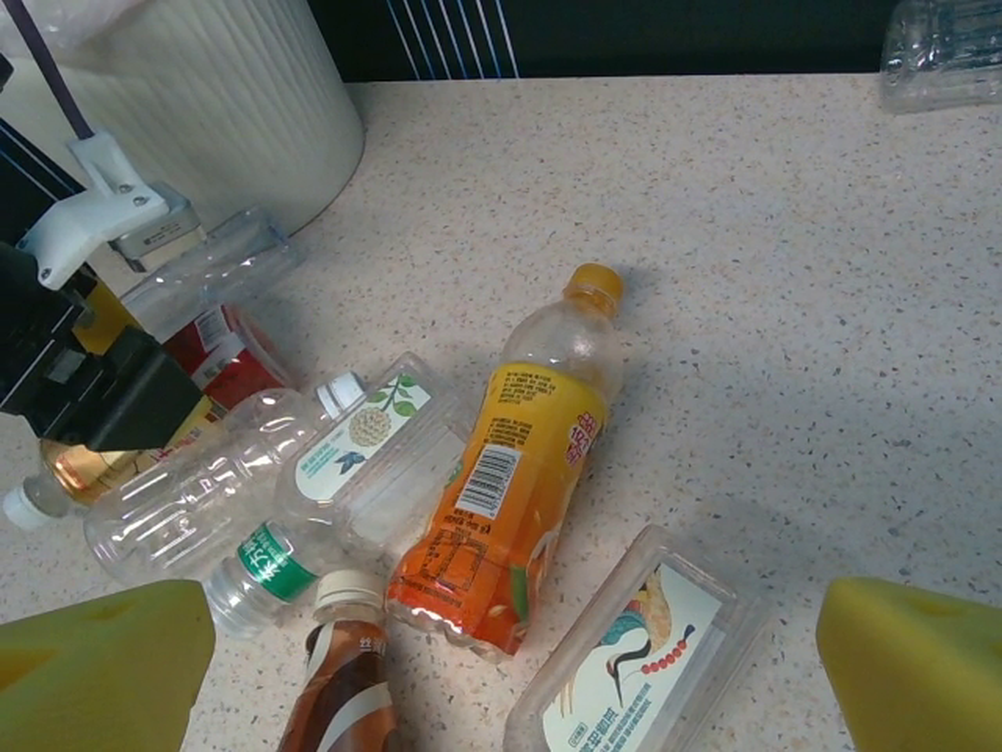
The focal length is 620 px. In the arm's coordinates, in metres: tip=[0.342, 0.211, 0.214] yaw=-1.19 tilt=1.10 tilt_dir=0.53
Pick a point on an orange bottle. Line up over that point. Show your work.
Orange bottle: pixel (509, 470)
Spot straight below the gripper: (626, 722)
Offset right in the image ≈ -0.040 m
Offset up in the image ≈ 0.099 m
Image right, in the arm's axes = (cos(yaw), sin(yaw)) = (cos(-1.19), sin(-1.19)) = (0.372, -0.928)
Image up, in the arm's axes = (-sin(yaw), cos(yaw)) = (0.928, 0.372)
Move = offset right * image right + offset up * image up = -0.040 * (0.372, -0.928) + 0.099 * (0.928, 0.372) = (0.077, 0.074) m
New position = tip + move = (0.342, 0.211) + (0.077, 0.074) = (0.419, 0.285) m
Length of the move = sqrt(0.077^2 + 0.074^2) = 0.107 m
Already lined up (within 0.02 m)? 0.107 >= 0.02, so no
